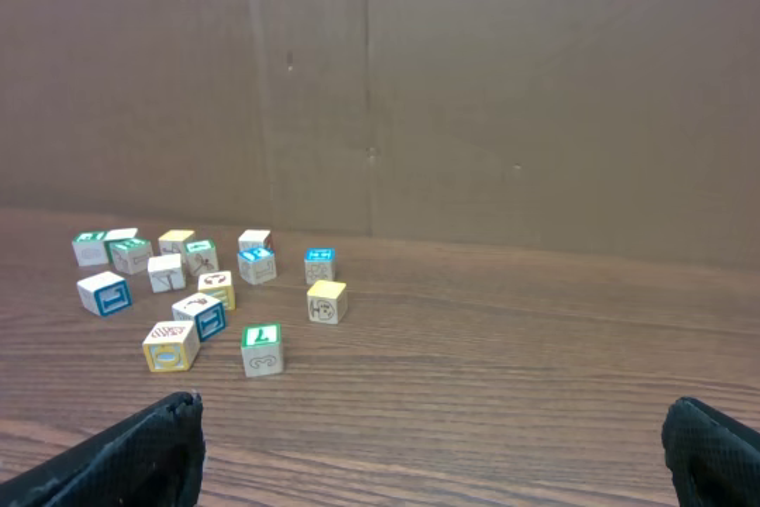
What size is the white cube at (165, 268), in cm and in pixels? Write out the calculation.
Physical span: about 3.8 cm
Opposite edges: (163, 255), (169, 290)
Apparent span = sqrt((169 - 163)^2 + (290 - 255)^2) = 36 px
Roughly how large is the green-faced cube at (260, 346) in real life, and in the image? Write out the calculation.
Physical span: about 3.9 cm
Opposite edges: (258, 326), (265, 373)
Apparent span = sqrt((265 - 258)^2 + (373 - 326)^2) = 48 px
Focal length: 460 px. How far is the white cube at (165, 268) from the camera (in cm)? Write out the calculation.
Depth = focal length * physical span / apparent span = 460 * 3.8 / 36 = 48.6 cm
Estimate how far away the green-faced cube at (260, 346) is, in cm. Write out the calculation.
Depth = focal length * physical span / apparent span = 460 * 3.9 / 48 = 37.4 cm
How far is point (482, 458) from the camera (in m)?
0.31
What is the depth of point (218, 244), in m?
0.61
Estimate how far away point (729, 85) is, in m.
0.52
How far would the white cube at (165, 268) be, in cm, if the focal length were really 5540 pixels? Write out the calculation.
Depth = focal length * physical span / apparent span = 5540 * 3.8 / 36 = 584.8 cm
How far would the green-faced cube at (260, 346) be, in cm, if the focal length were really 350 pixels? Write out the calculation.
Depth = focal length * physical span / apparent span = 350 * 3.9 / 48 = 28.4 cm
